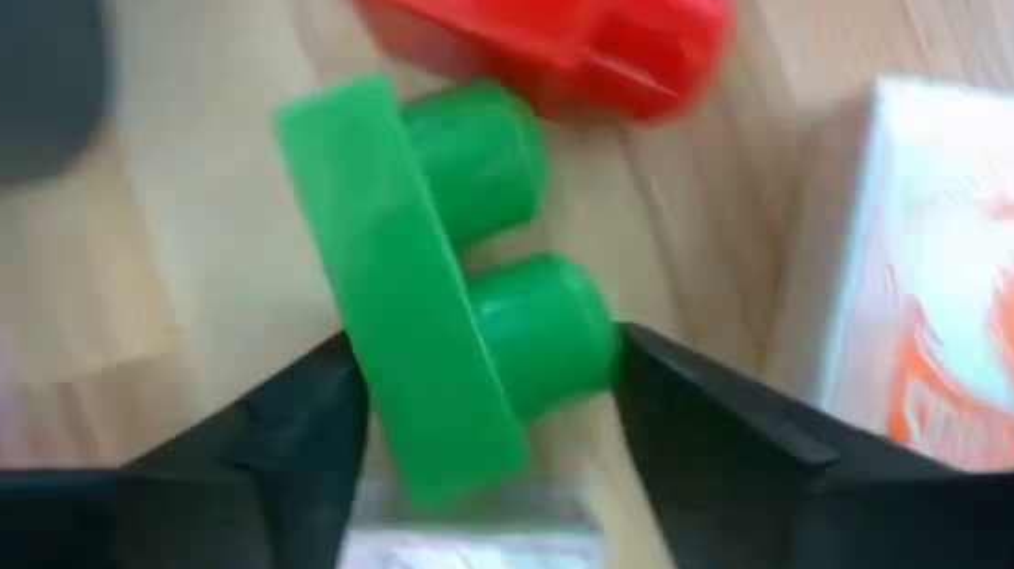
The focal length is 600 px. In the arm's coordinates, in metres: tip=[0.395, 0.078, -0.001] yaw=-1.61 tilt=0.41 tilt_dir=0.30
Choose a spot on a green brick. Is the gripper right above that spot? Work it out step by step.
Green brick: at (444, 287)
Where the gripper would land: (500, 352)
Offset right in the image ≈ -0.006 m
Offset up in the image ≈ 0.013 m
Image right, in the arm's axes = (cos(yaw), sin(yaw)) = (cos(-1.61), sin(-1.61)) = (-0.039, -0.999)
Image up, in the arm's axes = (-sin(yaw), cos(yaw)) = (0.999, -0.039)
Move = offset right × image right + offset up × image up = -0.006 × (-0.039, -0.999) + 0.013 × (0.999, -0.039) = (0.013, 0.005) m
Target = tip + move = (0.395, 0.078) + (0.013, 0.005) = (0.408, 0.083) m
Distance to move = √(0.013² + 0.005²) = 0.014 m
Lined up (within 0.02 m)? 0.014 < 0.02, so yes
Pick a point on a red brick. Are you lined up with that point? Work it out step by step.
Red brick: at (562, 0)
Where the gripper would land: (500, 352)
Offset right in the image ≈ 0.011 m
Offset up in the image ≈ 0.053 m
Image right, in the arm's axes = (cos(yaw), sin(yaw)) = (cos(-1.61), sin(-1.61)) = (-0.039, -0.999)
Image up, in the arm's axes = (-sin(yaw), cos(yaw)) = (0.999, -0.039)
Move = offset right × image right + offset up × image up = 0.011 × (-0.039, -0.999) + 0.053 × (0.999, -0.039) = (0.053, -0.013) m
Target = tip + move = (0.395, 0.078) + (0.053, -0.013) = (0.448, 0.065) m
Distance to move = √(0.053² + (-0.013)²) = 0.055 m
Lined up (within 0.02 m)? 0.055 ≥ 0.02, so no
